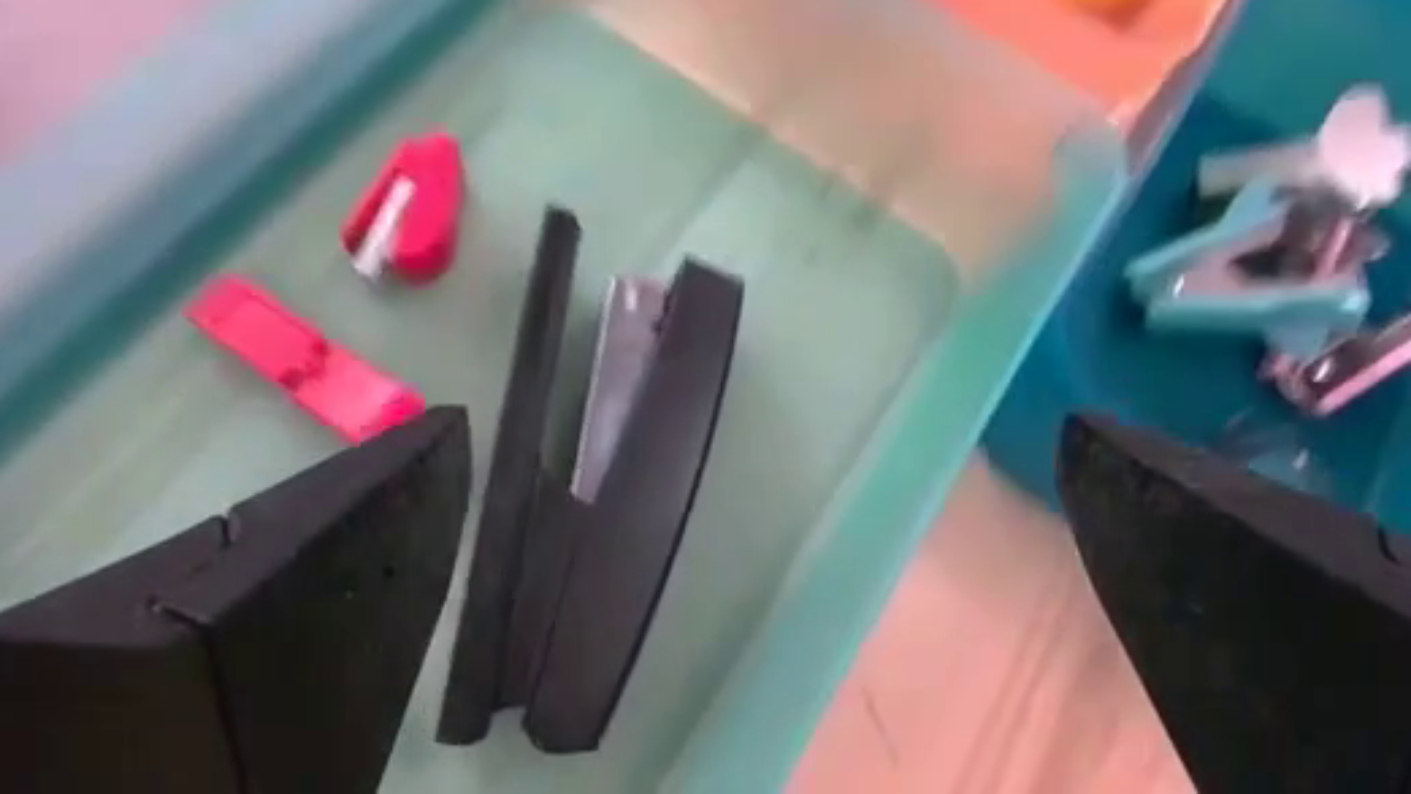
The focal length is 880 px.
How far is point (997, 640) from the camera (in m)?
0.22
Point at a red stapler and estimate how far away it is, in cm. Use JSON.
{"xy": [356, 399], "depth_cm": 21.2}
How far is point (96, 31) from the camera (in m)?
0.26
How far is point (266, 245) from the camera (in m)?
0.24
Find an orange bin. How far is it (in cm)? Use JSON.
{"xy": [1114, 58], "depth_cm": 21.5}
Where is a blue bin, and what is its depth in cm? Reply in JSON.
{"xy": [1355, 17], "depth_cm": 26.2}
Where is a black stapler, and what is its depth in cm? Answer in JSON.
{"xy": [580, 535], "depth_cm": 19.1}
